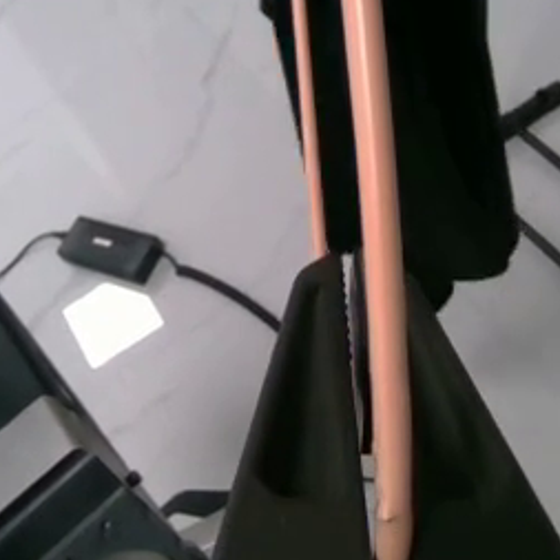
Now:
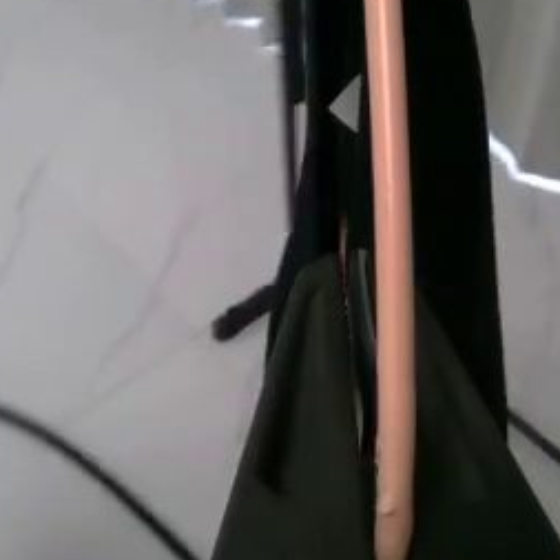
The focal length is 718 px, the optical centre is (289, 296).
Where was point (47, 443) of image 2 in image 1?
[239, 305]
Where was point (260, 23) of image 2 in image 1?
out of view
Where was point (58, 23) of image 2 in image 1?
out of view
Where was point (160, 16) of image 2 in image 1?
out of view
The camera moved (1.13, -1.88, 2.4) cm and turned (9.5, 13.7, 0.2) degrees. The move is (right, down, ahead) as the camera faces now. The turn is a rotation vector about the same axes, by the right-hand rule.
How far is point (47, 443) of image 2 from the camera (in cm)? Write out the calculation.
Same point in image 1: (239, 305)
Lens distortion: small
Corrected for the turn = (239, 305) rotated by (-9.5, -13.7, -0.2) degrees = (58, 430)
Parallax in y = 430 − 443 = -13 px
Pixels from centre = 430 − 296 = 134 px
Depth = (focal length × move down − pixels from centre × move ahead) ÷ parallax = (718 × (-1.88) − 134 × 2.4) ÷ (-13) = (-1349.84 − 321.6) ÷ (-13) = -1671.44 ÷ (-13) = 128.6 cm
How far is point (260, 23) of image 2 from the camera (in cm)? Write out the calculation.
Same point in image 1: out of view, so can't triangulate
Estimated depth ≈ 194.0 cm
